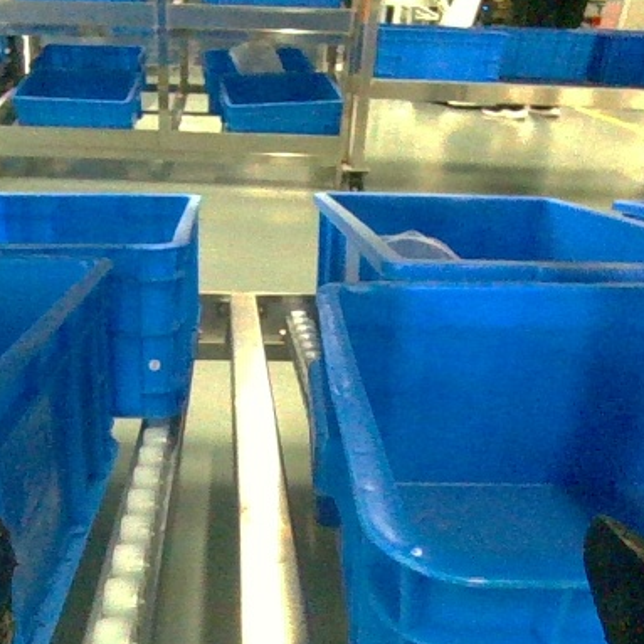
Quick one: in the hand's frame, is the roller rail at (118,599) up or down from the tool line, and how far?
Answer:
25.6 cm down
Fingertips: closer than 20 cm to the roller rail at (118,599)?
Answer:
No
